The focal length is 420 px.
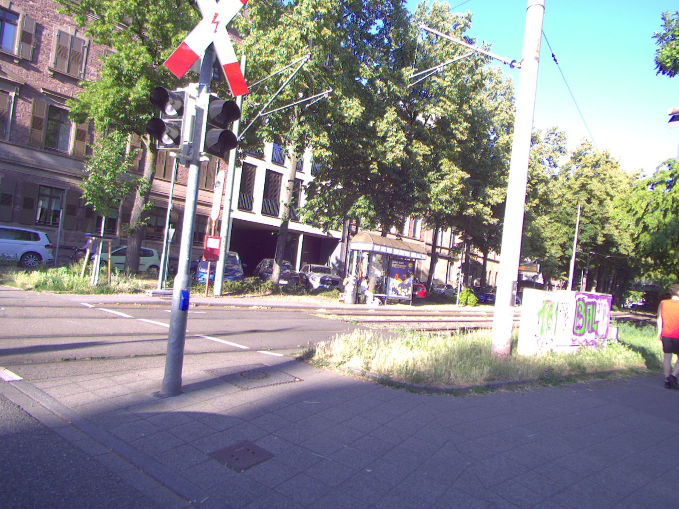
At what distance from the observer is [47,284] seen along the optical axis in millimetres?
11282

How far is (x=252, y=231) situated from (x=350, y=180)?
20.5 m

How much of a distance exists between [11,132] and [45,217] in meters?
7.30

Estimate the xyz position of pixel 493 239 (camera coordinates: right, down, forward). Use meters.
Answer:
(14.25, -1.34, 38.22)

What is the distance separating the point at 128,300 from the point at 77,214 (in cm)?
1550

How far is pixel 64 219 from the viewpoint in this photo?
23.1 meters

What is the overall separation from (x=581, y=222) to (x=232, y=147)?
42866mm

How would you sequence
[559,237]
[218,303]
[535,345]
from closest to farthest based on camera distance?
[535,345] < [218,303] < [559,237]

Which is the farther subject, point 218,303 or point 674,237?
point 674,237

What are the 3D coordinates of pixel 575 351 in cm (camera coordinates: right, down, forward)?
(472, 187, 815)

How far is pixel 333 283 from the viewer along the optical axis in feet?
68.1

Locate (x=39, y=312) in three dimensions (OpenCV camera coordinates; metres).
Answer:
(-5.55, 1.05, 8.13)

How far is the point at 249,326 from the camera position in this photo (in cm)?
909

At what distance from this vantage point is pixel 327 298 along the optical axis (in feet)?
61.3

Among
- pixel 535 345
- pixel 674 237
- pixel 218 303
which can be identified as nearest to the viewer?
pixel 535 345

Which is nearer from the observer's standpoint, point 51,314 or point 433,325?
point 51,314

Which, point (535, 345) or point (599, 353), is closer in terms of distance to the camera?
point (535, 345)

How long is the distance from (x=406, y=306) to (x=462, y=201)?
593 cm

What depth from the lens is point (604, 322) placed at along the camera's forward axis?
9.23 m

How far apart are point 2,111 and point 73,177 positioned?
3884 millimetres

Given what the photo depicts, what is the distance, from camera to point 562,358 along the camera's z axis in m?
7.45

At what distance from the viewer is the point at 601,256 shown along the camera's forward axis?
46.2 m

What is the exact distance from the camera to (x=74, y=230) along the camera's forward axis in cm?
2342
